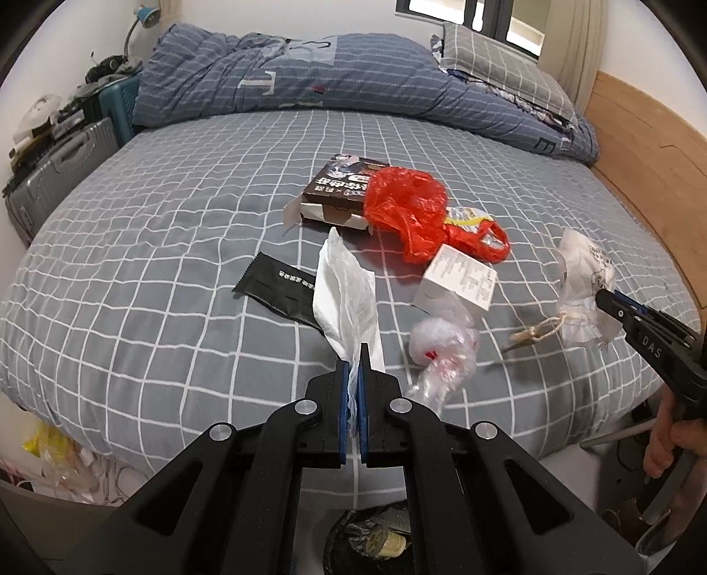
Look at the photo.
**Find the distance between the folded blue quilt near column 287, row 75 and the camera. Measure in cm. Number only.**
63.4

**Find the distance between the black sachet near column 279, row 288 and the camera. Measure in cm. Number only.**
25.5

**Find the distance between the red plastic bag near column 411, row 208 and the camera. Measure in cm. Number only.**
28.2

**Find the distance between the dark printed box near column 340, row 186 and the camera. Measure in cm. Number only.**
31.1

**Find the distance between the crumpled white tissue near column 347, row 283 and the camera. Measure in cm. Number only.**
14.7

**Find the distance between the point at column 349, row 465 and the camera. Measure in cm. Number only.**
17.4

